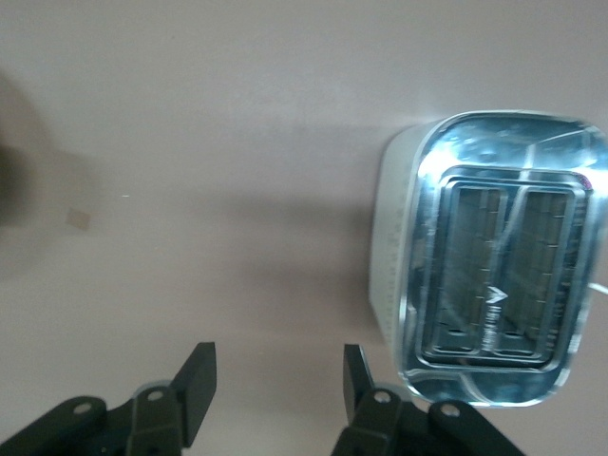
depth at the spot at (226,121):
454mm.
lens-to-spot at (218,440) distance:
548mm.
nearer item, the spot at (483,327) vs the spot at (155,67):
The spot at (483,327).
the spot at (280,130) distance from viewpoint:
454mm.
